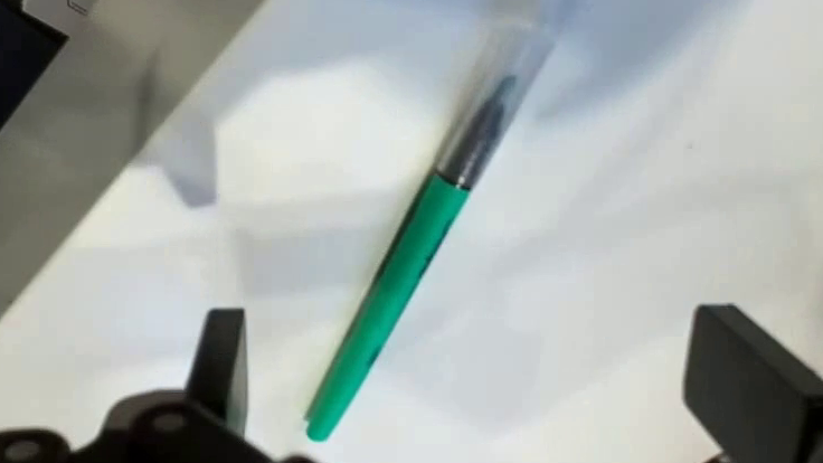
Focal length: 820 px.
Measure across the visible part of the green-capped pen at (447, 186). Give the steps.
True span ≈ 13.4 cm
Endpoints: (313, 438), (533, 26)
Span in pixels = √((533 − 313)² + (438 − 26)²) = 467 px
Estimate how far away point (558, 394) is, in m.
0.296
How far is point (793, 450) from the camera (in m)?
0.126
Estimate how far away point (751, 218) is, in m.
0.279
